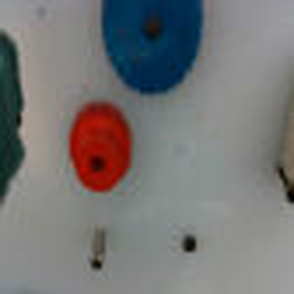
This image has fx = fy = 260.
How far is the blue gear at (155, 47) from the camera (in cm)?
25.1
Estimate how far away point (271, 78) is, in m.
0.264
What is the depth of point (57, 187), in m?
0.327
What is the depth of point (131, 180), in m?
0.315
